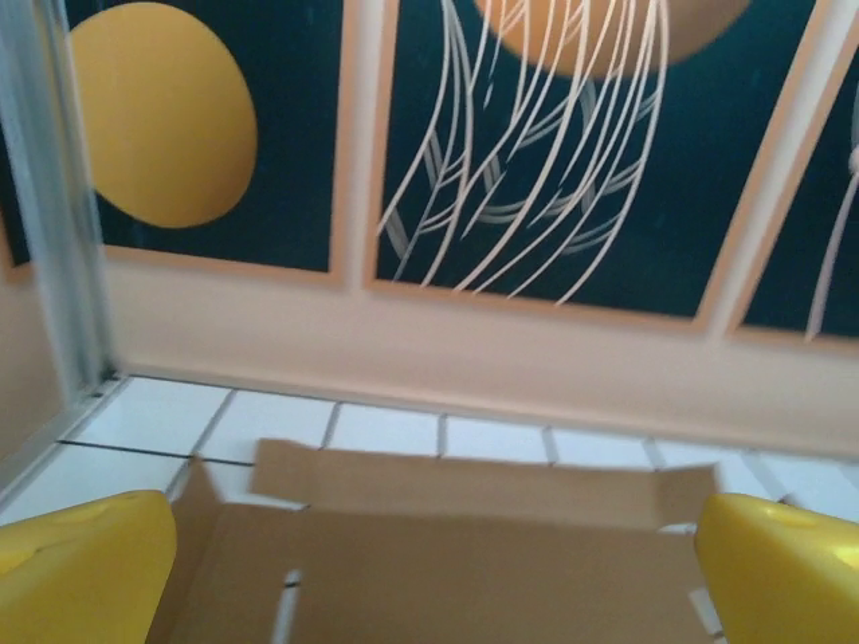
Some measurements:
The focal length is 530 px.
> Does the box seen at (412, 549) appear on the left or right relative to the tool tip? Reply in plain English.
It's left for the box.
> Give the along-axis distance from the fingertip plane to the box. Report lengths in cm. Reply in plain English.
The box: 18.9 centimeters.
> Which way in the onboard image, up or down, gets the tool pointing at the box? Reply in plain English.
Down in the wrist-cam view.
